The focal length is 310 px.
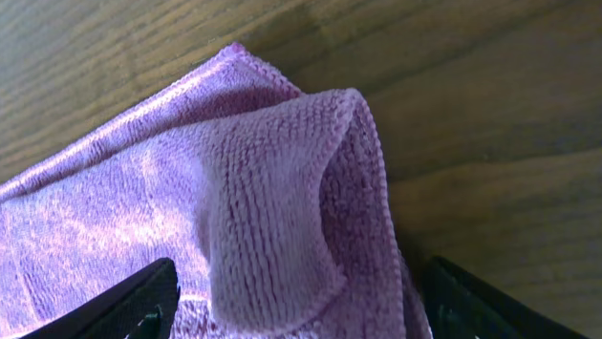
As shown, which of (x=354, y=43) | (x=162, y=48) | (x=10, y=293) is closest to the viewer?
(x=354, y=43)

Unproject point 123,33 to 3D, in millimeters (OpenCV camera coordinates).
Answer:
(-79, -60, 135)

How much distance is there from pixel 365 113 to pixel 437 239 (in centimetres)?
4.7

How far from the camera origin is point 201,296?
0.350 ft

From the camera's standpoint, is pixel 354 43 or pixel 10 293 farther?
pixel 10 293

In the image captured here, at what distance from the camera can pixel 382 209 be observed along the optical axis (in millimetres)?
80

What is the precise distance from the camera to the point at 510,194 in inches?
3.48

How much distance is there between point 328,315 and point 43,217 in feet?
0.428

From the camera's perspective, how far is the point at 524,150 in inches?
3.40

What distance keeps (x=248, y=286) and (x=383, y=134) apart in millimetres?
61

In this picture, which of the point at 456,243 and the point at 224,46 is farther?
the point at 224,46

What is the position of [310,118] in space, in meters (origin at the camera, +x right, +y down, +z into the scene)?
(0.002, -0.013, 0.077)

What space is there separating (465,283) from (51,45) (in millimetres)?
204

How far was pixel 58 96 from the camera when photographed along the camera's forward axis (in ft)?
0.503

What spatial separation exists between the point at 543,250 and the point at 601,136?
3.3cm

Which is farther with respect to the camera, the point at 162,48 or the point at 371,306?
the point at 162,48

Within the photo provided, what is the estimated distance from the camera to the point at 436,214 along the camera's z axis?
96 mm

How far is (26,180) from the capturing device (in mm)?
160

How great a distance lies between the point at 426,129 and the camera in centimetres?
9.5

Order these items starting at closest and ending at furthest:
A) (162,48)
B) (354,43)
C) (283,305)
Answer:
(283,305)
(354,43)
(162,48)

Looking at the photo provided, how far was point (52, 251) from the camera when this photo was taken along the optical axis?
13.3 centimetres

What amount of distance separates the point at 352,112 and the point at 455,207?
0.149ft

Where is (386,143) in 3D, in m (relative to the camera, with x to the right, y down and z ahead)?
(0.027, -0.008, 0.099)
